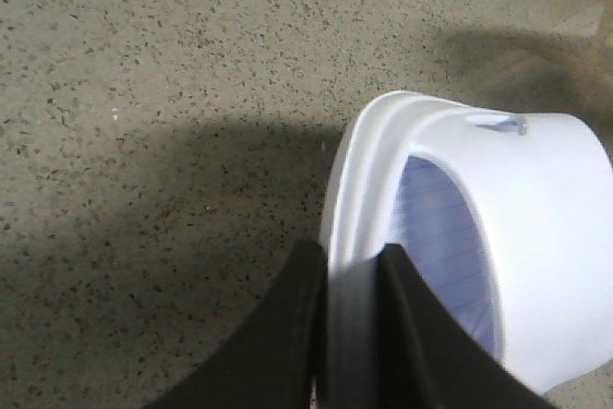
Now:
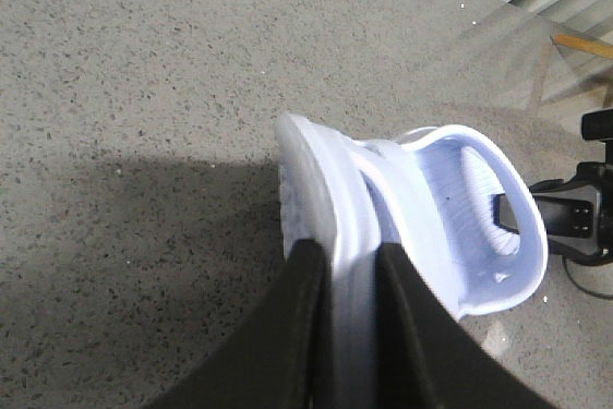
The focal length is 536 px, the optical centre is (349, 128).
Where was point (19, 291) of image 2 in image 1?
[145, 160]
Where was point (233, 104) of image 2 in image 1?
[318, 4]
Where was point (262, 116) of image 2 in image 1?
[344, 18]
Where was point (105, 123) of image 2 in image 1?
[205, 15]
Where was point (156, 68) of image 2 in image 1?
out of view
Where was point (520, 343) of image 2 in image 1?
hidden
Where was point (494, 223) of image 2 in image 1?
hidden
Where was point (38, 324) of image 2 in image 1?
[164, 190]
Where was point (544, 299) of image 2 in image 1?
hidden
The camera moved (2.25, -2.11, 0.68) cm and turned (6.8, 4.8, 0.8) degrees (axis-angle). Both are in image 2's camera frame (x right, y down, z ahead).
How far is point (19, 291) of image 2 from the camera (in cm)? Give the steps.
Match in image 1: (145, 160)
Lens distortion: small
Corrected for the turn = (145, 160) rotated by (-6.8, -4.8, -0.8) degrees = (89, 230)
Shift in x = 89 - 19 = 70 px
Pixels from centre = 89 - 349 = -260 px
Depth = (focal length * move right - pixels from centre * move ahead) / shift = (536 * 2.25 - (-260) * 0.68) / 70 = (1206 - (-176.8)) / 70 = 1382.8 / 70 = 19.8 cm
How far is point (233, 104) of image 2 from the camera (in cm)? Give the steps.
Match in image 1: (318, 4)
Lens distortion: small
Corrected for the turn = (318, 4) rotated by (-6.8, -4.8, -0.8) degrees = (272, 70)
Shift in x = 272 - 233 = 39 px
Pixels from centre = 272 - 349 = -77 px
Depth = (focal length * move right - pixels from centre * move ahead) / shift = (536 * 2.25 - (-77) * 0.68) / 39 = (1206 - (-52.36)) / 39 = 1258.36 / 39 = 32.3 cm
